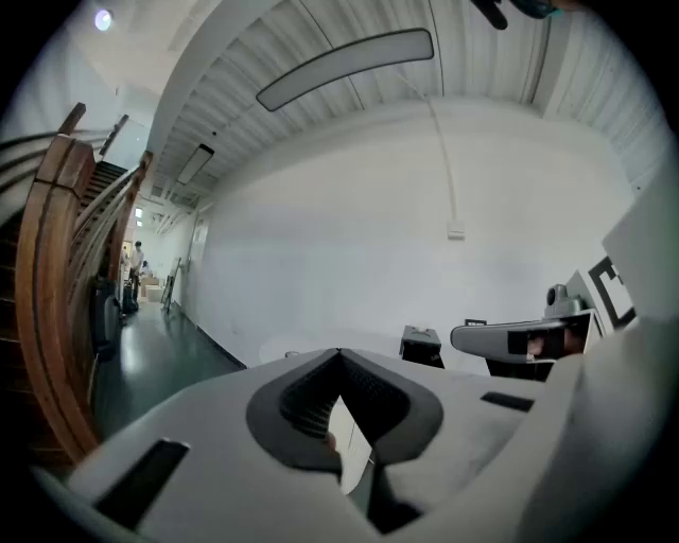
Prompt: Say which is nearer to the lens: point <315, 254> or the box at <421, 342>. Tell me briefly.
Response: The box at <421, 342> sits closer.

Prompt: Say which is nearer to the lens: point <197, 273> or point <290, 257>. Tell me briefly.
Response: Point <290, 257> sits closer.

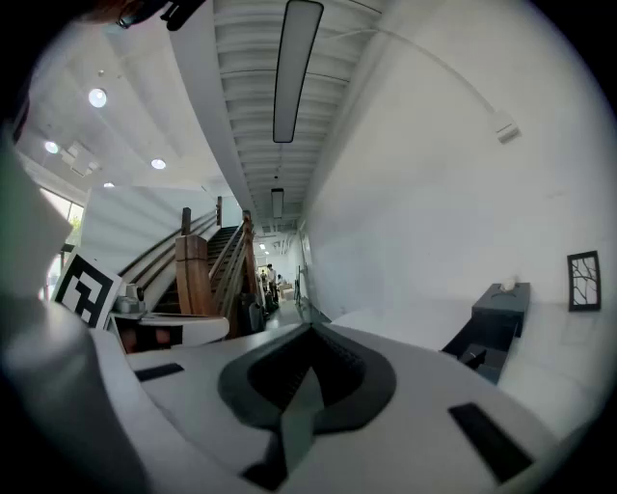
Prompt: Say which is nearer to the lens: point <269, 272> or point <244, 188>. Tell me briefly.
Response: Point <244, 188> sits closer.

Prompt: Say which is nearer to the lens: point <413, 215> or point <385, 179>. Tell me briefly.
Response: Point <413, 215> sits closer.

